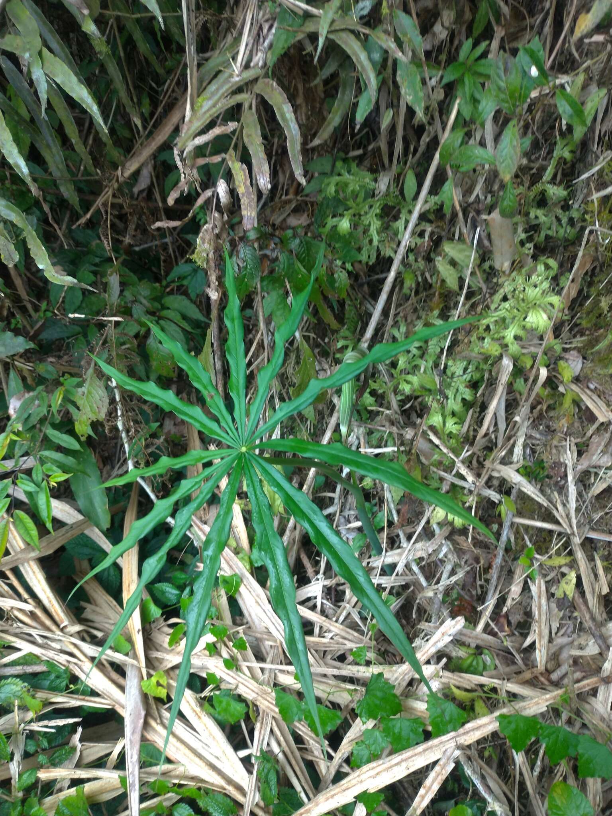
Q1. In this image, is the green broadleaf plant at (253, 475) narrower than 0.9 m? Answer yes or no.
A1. yes

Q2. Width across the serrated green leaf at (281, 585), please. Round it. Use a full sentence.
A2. Edge to edge, the serrated green leaf at (281, 585) spans 0.02 m.

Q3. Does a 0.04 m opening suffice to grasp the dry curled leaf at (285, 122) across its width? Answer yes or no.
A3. yes

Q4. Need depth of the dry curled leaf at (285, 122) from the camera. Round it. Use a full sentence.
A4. The depth at the dry curled leaf at (285, 122) is 0.74 m.

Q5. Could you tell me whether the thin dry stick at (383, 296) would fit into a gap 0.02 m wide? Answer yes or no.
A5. yes

